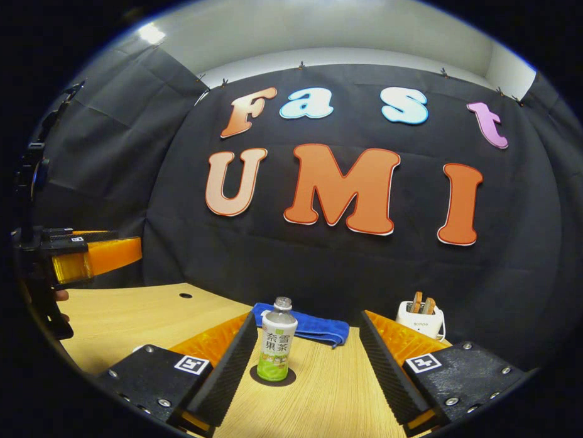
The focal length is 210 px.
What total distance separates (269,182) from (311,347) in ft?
2.03

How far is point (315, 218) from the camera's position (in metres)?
0.63

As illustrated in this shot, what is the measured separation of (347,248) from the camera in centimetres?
58.8

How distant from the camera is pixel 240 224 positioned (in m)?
0.73

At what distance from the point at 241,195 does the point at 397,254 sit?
1.933 feet

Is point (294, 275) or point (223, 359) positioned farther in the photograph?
point (294, 275)

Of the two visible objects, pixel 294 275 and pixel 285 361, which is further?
pixel 294 275

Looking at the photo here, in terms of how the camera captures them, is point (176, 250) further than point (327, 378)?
Yes

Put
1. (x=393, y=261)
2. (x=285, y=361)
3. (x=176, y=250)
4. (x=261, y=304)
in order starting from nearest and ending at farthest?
1. (x=285, y=361)
2. (x=393, y=261)
3. (x=261, y=304)
4. (x=176, y=250)

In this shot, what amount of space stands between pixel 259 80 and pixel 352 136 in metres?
0.74

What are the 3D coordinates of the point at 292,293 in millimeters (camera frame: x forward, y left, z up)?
(631, 0, -282)

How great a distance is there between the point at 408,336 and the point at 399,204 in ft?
1.78

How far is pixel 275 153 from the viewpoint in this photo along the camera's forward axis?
0.73 m

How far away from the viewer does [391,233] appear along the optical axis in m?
0.54

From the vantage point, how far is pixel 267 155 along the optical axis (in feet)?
2.42

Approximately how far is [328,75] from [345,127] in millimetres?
435

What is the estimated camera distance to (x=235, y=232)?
0.73 meters

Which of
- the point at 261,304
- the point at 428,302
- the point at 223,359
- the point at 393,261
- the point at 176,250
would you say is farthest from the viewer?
the point at 176,250

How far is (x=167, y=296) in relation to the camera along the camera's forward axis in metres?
0.60

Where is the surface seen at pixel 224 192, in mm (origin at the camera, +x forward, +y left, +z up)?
(781, 273, 121)

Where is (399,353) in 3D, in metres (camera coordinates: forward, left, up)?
(0.072, -0.056, -0.081)

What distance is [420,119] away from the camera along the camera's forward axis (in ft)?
1.82
